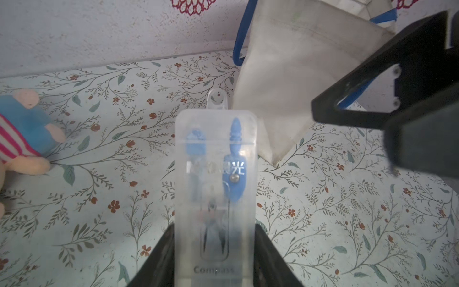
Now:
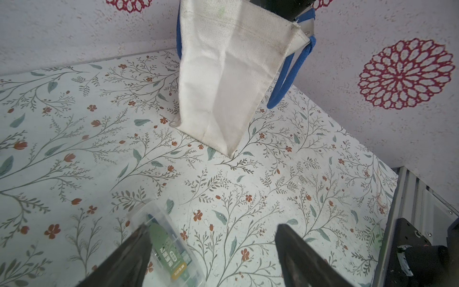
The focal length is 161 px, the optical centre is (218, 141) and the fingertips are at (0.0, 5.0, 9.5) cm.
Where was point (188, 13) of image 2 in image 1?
[261, 16]
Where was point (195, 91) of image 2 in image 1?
[251, 94]
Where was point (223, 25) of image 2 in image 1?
[295, 29]
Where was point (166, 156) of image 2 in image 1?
[211, 155]
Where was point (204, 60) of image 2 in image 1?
[266, 64]
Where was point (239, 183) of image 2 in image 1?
[282, 194]
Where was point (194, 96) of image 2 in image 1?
[249, 98]
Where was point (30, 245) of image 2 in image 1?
[97, 214]
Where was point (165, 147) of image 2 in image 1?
[210, 147]
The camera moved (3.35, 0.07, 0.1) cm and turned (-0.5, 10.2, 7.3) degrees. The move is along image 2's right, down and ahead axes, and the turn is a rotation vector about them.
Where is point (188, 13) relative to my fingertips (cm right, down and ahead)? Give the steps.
In image 1: (261, 16)
Lens distortion: small
Without the rotation = (261, 16) rotated by (0.5, -10.2, -7.3) degrees = (216, 14)
Disparity in x = 216 − 188 = 28 px
Pixels from centre = 216 − 218 = -2 px
Depth = (focal length × move right − pixels from centre × move ahead) ÷ disparity = (161 × 3.35 − (-2) × 0.1) ÷ 28 = (539.35 − (-0.2)) ÷ 28 = 539.55 ÷ 28 = 19.3 cm
Right of the camera ≈ -3.5 cm
Down from the camera ≈ -14.4 cm
From the fingertips = (right, down, depth) − fingertips = (-3.5, -14.4, 19.3) − (0.0, 5.0, 9.5) = (-3.5, -19.4, 9.8) cm
Would closing now pinch that exact spot? no
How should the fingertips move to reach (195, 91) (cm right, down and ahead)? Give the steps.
In image 1: (251, 94)
Lens distortion: small
Without the rotation = (251, 94) rotated by (0.5, -10.2, -7.3) degrees = (216, 91)
Disparity in x = 216 − 195 = 21 px
Pixels from centre = 216 − 218 = -2 px
Depth = (focal length × move right − pixels from centre × move ahead) ÷ disparity = (161 × 3.35 − (-2) × 0.1) ÷ 21 = (539.35 − (-0.2)) ÷ 21 = 539.55 ÷ 21 = 25.7 cm
Right of the camera ≈ -3.8 cm
Down from the camera ≈ -7.5 cm
From the fingertips = (right, down, depth) − fingertips = (-3.8, -7.5, 25.7) − (0.0, 5.0, 9.5) = (-3.8, -12.5, 16.2) cm
Would closing now pinch that exact spot? no
